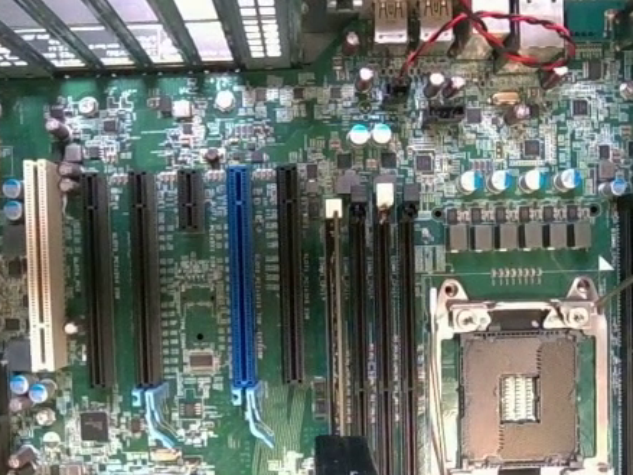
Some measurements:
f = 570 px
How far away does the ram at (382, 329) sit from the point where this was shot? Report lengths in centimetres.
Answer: 23.8 centimetres.
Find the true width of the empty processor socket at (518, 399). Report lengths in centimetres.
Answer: 4.9 centimetres.
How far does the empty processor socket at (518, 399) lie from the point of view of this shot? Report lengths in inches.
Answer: 9.5 inches.
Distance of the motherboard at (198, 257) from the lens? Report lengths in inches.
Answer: 9.6 inches.
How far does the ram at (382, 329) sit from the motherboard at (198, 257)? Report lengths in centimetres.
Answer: 8.4 centimetres.
